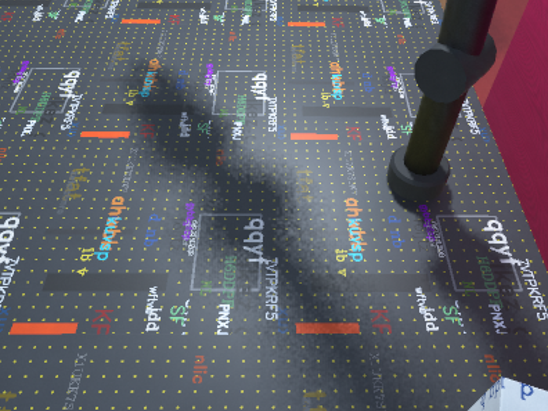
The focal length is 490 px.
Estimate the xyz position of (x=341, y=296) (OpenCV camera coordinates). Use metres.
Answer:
(0.075, 0.100, 0.538)

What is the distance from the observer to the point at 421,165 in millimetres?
595

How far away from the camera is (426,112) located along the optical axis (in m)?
0.54

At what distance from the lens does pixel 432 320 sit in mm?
520

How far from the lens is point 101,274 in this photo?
21.84 inches

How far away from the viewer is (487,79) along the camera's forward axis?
2.25 m

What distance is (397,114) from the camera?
733 millimetres

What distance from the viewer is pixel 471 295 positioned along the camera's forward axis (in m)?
0.54

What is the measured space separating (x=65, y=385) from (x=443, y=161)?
0.50 metres

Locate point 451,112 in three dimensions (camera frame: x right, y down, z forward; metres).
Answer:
(0.194, -0.101, 0.531)

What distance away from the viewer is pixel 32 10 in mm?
906

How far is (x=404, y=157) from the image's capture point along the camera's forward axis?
0.62m

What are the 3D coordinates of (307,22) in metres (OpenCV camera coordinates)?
(0.062, -0.329, 0.891)
